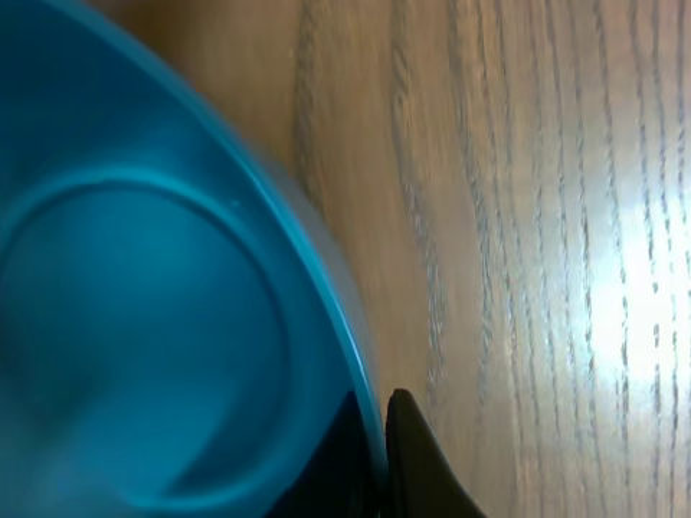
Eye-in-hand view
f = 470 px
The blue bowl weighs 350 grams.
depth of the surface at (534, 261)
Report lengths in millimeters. The depth is 122 mm.
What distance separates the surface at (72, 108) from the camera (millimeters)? Estimated at 123 mm.
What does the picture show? A close-up of a blue bowl on a wood-grain surface, with the dark tips of a gripper at its rim.
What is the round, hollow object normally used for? Holding food or other items
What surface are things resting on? They are on a brown surface with visible wood grain.
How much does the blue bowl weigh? The blue bowl weighs 350 grams.
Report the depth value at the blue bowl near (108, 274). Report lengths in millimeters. 134 mm from the camera.
